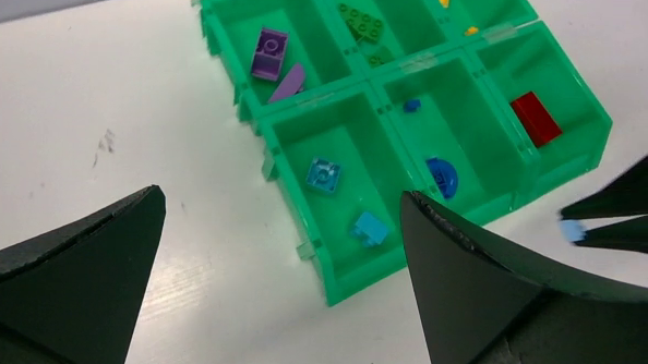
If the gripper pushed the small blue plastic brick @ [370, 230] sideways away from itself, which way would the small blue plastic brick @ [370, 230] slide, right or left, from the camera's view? Right
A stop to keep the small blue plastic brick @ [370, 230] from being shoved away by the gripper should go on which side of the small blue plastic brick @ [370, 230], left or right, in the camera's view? Right
